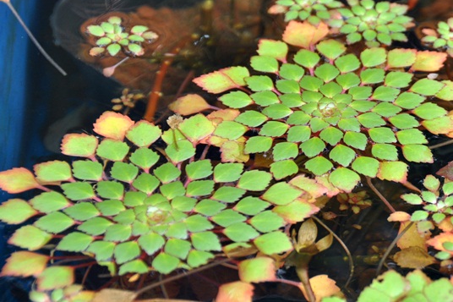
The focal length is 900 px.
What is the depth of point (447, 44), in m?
0.459
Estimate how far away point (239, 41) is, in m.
0.460
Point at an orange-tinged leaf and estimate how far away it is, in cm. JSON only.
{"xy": [304, 34], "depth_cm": 45.5}
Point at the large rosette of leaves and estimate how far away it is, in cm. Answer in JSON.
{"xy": [334, 107], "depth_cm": 41.1}
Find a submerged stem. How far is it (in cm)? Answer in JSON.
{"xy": [35, 40], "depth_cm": 45.4}
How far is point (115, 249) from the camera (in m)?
0.356
